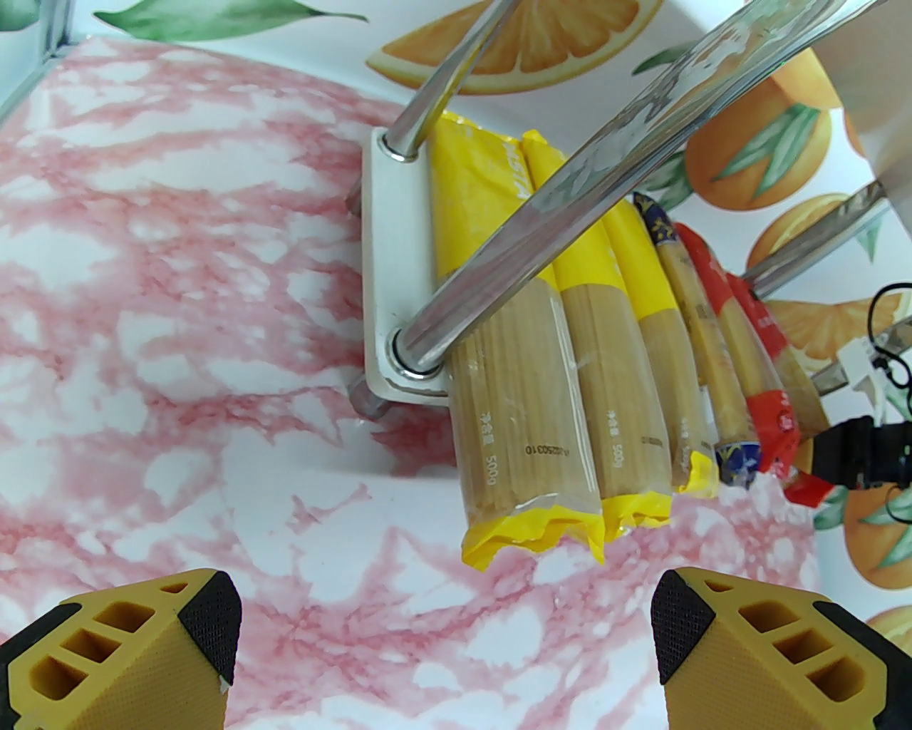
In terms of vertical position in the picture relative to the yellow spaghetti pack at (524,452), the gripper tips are further down.
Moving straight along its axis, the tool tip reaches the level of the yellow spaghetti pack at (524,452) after 10.1 centimetres.
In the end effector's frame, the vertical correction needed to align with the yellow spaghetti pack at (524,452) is 4.1 centimetres down.
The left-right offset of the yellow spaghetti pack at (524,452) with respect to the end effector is 4.4 centimetres right.
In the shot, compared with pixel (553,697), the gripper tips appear higher.
